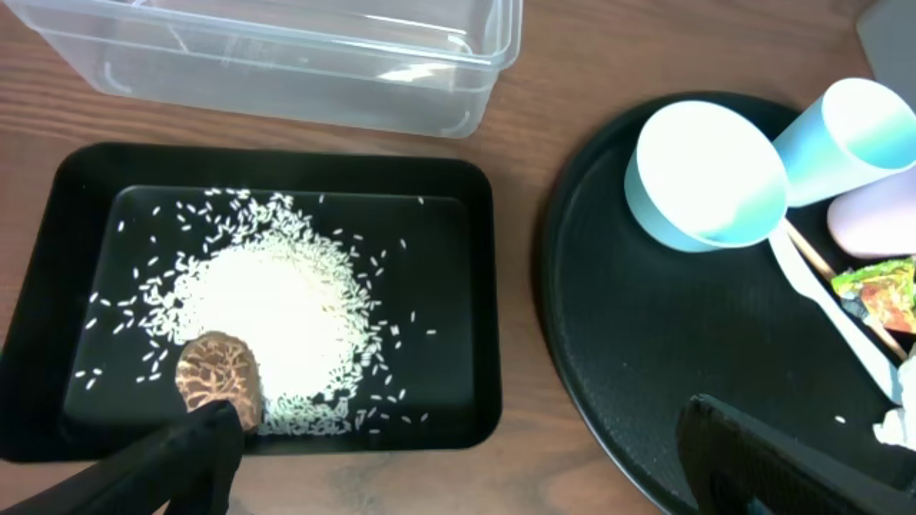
How far does the hand need to go straight ahead to be even with the shallow black tray at 119,179? Roughly is fine.
=> 23 cm ahead.
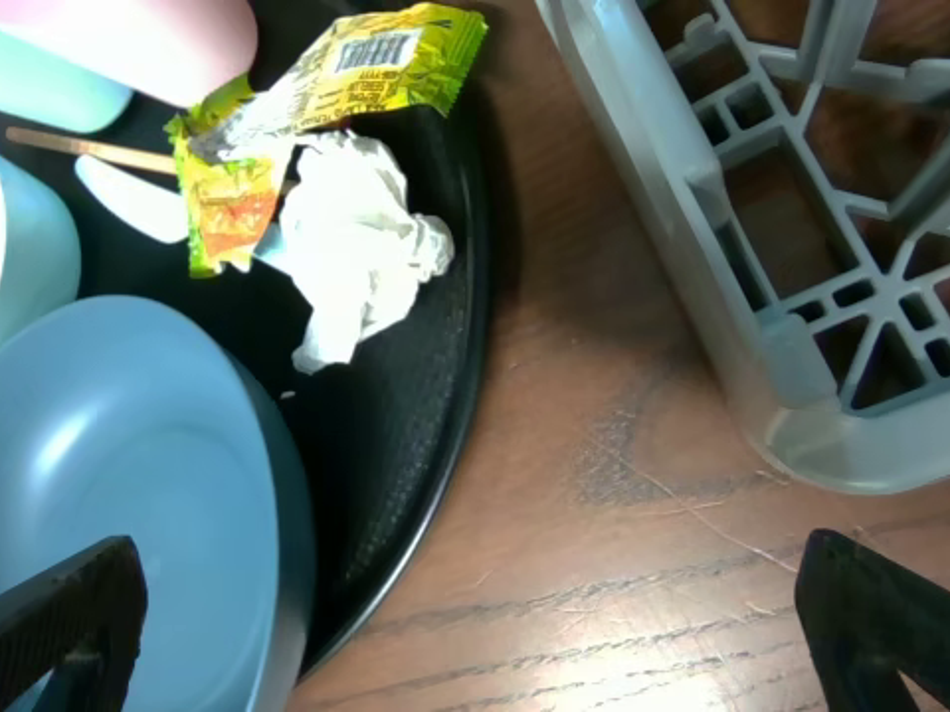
How far does the hand need to go straight ahead to be even with the shallow black tray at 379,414? Roughly is fine.
=> 13 cm ahead.
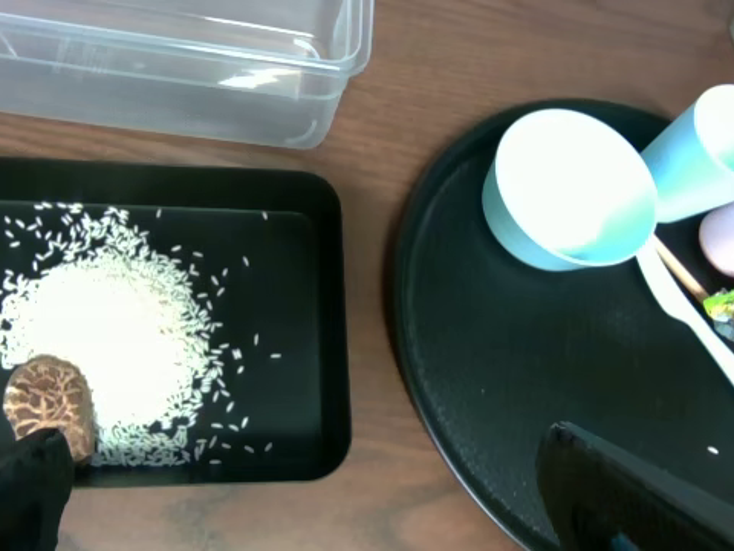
How far does the hand need to go straight ahead to be even with the thin wooden stick at 675,265? Roughly is fine.
=> 27 cm ahead.
